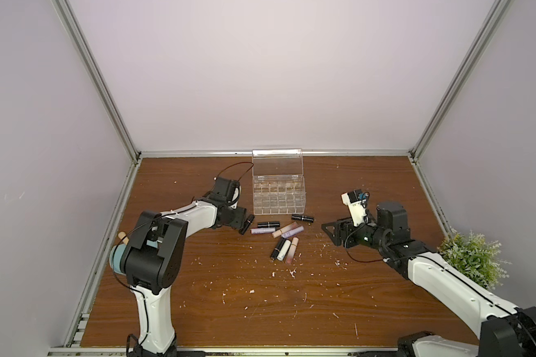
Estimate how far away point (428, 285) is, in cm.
56.2
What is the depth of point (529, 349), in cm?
44.8
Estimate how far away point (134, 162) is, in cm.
126.7
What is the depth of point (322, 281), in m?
0.892
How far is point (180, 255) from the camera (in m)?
0.567
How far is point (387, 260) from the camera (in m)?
0.637
